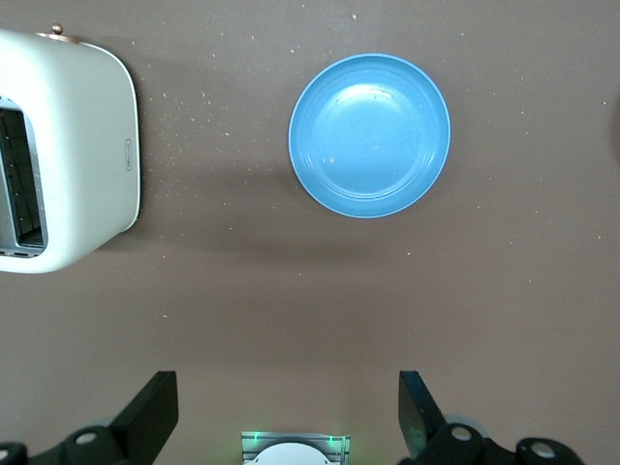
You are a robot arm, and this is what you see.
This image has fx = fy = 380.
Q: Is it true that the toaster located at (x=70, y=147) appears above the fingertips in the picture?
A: yes
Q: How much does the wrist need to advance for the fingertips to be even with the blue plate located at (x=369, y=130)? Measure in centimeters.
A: 32.6 centimeters
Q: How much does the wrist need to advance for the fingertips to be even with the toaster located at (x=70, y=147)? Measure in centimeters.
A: 18.6 centimeters
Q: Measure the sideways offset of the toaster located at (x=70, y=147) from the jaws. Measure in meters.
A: left: 0.212 meters
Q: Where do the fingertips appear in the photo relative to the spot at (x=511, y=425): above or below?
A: above
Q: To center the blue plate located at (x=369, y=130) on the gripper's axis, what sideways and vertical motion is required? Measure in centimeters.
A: right: 8.1 centimeters; up: 16.9 centimeters
